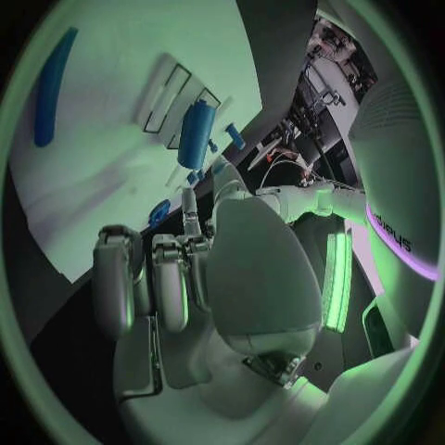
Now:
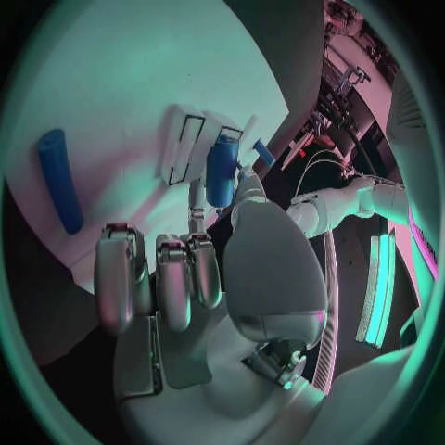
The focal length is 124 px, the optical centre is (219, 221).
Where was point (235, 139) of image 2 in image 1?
[212, 106]
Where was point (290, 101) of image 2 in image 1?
[265, 97]
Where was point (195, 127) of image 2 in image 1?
[181, 78]
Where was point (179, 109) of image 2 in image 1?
[171, 56]
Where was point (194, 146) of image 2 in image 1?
[175, 98]
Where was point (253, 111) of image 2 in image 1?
[231, 92]
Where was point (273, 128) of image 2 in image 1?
[246, 118]
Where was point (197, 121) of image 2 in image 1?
[184, 74]
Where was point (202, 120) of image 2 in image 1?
[188, 74]
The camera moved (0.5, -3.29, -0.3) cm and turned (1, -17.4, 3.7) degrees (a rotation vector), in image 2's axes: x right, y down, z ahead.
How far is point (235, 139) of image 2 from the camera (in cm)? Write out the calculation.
In image 1: (212, 106)
Lens distortion: too large to triangulate
Estimated depth ≈ 11.8 cm
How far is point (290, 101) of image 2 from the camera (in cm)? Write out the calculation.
In image 1: (265, 97)
Lens distortion: too large to triangulate
Estimated depth ≈ 18.7 cm
